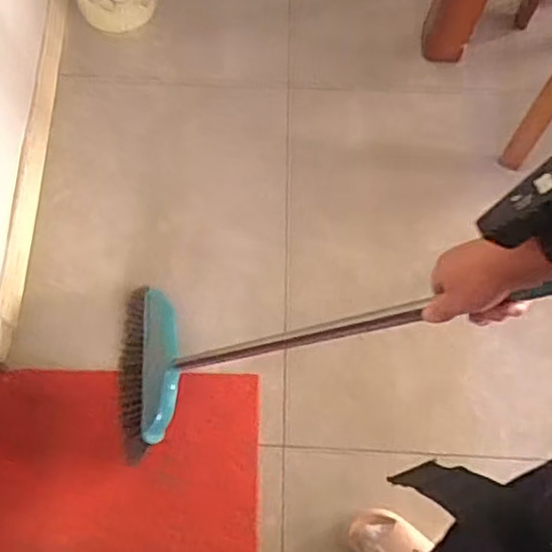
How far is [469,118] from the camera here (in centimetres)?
150.9

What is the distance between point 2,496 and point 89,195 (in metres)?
0.587

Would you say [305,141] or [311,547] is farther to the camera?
[305,141]

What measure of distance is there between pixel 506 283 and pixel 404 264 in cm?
78.4

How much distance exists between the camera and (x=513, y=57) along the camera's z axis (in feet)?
5.106

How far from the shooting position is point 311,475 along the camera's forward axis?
3.889ft

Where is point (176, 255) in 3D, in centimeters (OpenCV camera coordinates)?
(-19.7, -4.1, 134.2)

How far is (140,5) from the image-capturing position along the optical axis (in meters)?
1.473

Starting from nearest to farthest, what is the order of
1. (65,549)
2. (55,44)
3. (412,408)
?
1. (65,549)
2. (412,408)
3. (55,44)

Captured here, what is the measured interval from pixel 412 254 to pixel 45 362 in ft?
2.370

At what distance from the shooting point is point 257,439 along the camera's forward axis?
3.931 ft

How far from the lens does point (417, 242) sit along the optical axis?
4.481 ft

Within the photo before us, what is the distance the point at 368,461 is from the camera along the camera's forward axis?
3.931ft

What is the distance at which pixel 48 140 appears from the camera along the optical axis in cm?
134.7

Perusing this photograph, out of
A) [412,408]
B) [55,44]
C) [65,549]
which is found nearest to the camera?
[65,549]

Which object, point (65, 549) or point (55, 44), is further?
point (55, 44)

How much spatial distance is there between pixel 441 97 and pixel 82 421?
998 millimetres

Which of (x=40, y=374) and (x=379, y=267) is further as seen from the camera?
(x=379, y=267)

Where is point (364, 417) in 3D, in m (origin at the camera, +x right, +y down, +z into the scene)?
(0.154, 0.249, 1.230)

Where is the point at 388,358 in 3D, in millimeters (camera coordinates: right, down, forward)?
(207, 153, 1301)

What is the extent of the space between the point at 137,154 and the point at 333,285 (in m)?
0.494

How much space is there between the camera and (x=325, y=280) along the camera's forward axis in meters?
1.319

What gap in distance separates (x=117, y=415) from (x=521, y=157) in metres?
0.905
